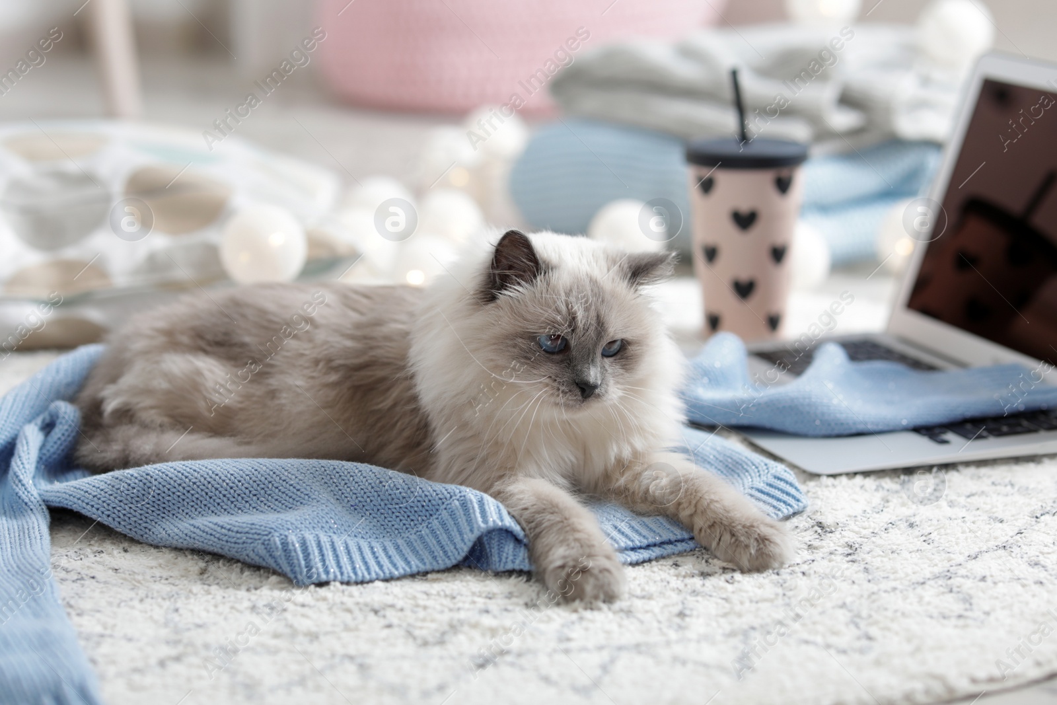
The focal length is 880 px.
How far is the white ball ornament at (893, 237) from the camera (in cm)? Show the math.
Edges: (898, 202), (898, 274)
Real size: about 19.2 cm
Apparent size = 274 - 202 = 72 px
Depth = focal length * real size / apparent size = 880 * 19.2 / 72 = 234.7 cm
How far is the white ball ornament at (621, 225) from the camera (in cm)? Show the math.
Edges: (588, 228), (665, 245)
Real size: about 19.8 cm
Apparent size = sqrt((665 - 588)^2 + (245 - 228)^2) = 79 px
Depth = focal length * real size / apparent size = 880 * 19.8 / 79 = 220.6 cm
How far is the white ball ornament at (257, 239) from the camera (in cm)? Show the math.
Edges: (219, 244), (307, 244)
Real size: about 19.3 cm
Apparent size = 307 - 219 = 88 px
Depth = focal length * real size / apparent size = 880 * 19.3 / 88 = 193.0 cm
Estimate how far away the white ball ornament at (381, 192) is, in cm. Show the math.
Edges: (342, 204), (408, 191)
Real size: about 19.7 cm
Apparent size = sqrt((408 - 342)^2 + (204 - 191)^2) = 67 px
Depth = focal length * real size / apparent size = 880 * 19.7 / 67 = 258.7 cm
